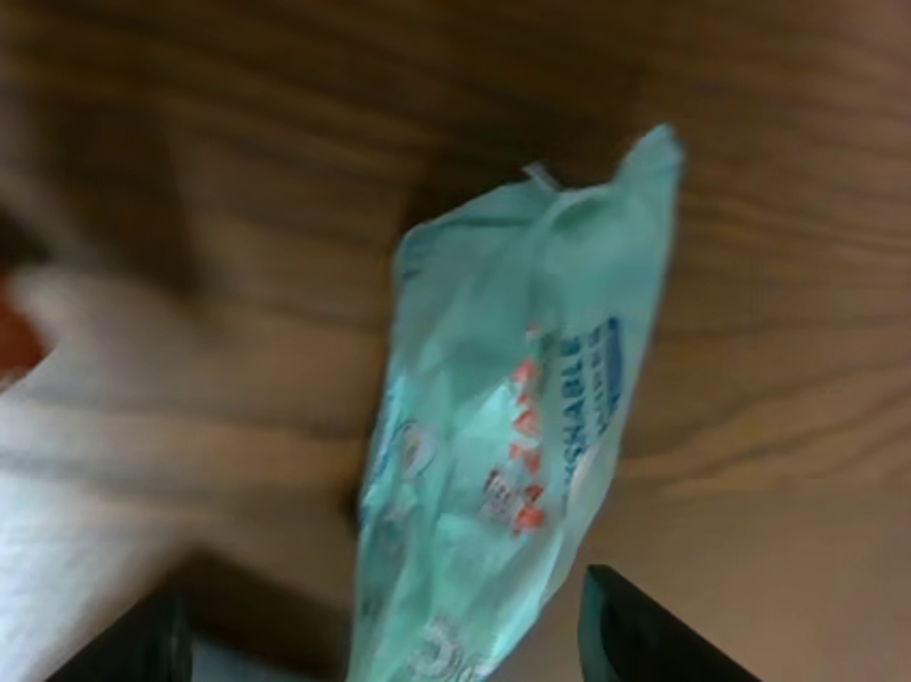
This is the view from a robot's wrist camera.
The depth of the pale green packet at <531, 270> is 120 mm.
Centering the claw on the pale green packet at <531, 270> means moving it 29 mm right and 39 mm up.
